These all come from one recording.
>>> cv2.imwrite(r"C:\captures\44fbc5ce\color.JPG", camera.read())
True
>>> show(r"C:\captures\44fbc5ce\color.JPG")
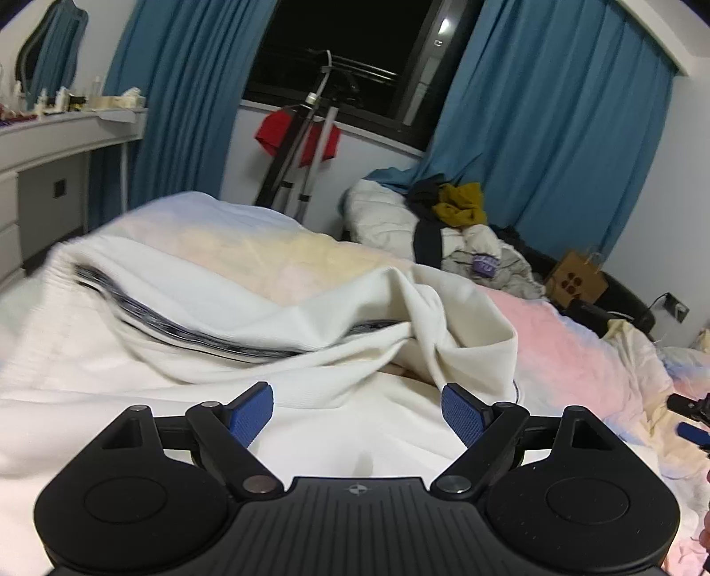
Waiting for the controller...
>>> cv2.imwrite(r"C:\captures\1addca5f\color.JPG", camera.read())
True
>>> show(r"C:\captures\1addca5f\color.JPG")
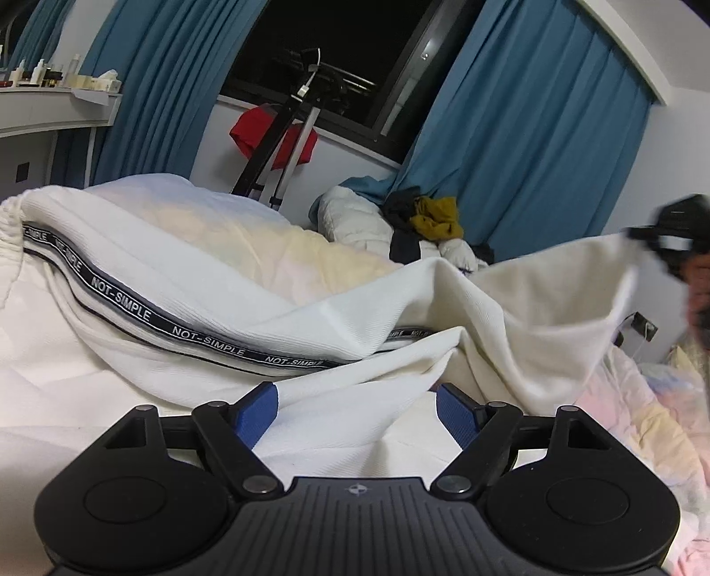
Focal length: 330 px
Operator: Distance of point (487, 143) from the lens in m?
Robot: 1.5
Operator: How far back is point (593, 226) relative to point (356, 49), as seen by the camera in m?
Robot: 0.3
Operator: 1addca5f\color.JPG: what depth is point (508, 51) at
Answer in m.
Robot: 1.2
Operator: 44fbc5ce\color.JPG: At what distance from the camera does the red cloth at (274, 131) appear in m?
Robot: 1.3
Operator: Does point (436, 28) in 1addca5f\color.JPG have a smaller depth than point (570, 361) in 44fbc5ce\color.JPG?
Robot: no
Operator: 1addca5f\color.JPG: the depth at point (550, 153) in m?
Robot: 1.5
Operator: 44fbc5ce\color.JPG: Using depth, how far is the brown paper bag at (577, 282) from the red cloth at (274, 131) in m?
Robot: 1.7
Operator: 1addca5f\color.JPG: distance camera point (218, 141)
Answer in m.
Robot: 1.5
